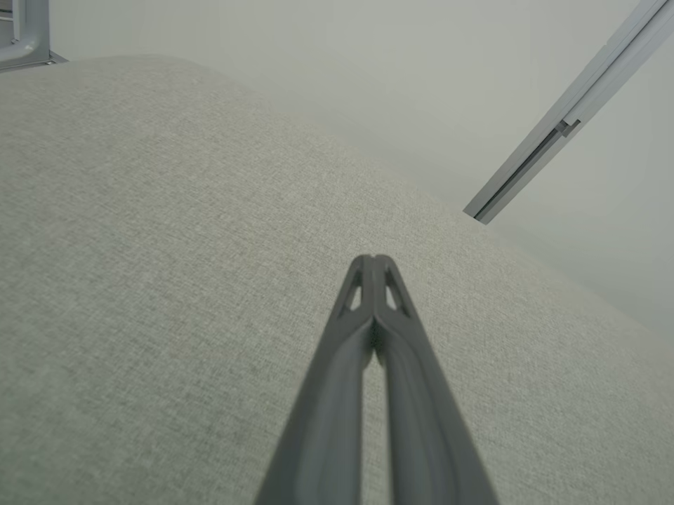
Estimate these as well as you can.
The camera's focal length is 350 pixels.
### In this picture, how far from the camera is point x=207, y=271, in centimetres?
19.9 cm

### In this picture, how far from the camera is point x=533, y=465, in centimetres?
19.0 cm

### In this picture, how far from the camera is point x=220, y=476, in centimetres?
14.1 cm

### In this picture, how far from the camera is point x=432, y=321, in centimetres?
23.8 cm

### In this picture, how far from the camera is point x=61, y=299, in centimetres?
16.4 cm

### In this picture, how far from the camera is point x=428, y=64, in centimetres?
57.5 cm

